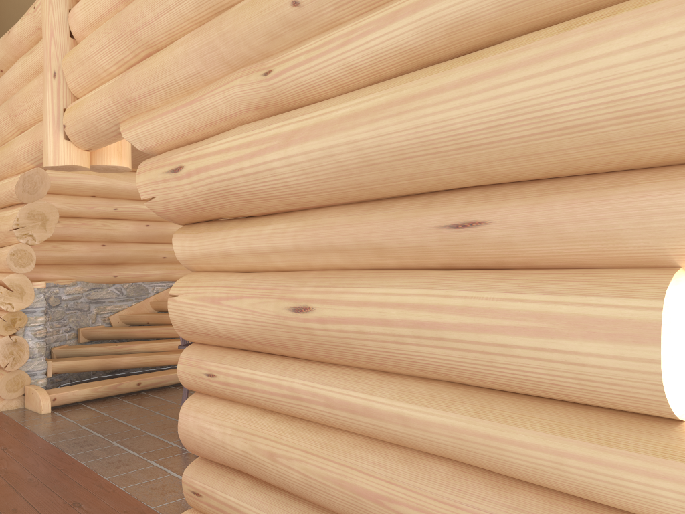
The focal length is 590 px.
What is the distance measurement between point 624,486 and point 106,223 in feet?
28.5

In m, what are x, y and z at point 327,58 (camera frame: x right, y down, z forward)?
(-0.07, -0.92, 2.74)

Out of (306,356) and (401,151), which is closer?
(401,151)

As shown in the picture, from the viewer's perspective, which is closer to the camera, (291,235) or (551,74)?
(551,74)

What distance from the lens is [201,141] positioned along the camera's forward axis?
365cm

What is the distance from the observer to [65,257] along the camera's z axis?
8.63m

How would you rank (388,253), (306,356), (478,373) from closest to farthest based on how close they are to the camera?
(478,373), (388,253), (306,356)

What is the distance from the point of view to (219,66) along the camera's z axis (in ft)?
11.4

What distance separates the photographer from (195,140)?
3856mm

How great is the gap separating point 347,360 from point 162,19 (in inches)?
107

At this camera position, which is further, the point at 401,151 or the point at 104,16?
the point at 104,16

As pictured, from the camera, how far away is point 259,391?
10.1 ft

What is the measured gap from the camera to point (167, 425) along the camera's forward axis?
6247 mm

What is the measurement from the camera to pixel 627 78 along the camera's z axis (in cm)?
169

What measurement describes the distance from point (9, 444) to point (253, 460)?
384cm

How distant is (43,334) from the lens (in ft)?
24.2

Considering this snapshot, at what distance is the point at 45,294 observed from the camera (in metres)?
8.12

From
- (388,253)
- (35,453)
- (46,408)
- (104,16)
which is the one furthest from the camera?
(46,408)

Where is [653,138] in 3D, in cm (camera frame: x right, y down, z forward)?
(91, -34, 173)

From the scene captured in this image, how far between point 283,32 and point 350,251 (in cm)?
119

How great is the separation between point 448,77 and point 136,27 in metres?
2.92

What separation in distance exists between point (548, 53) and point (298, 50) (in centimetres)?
143

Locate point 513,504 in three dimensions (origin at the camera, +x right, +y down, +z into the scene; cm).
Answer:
(59, 85, 204)
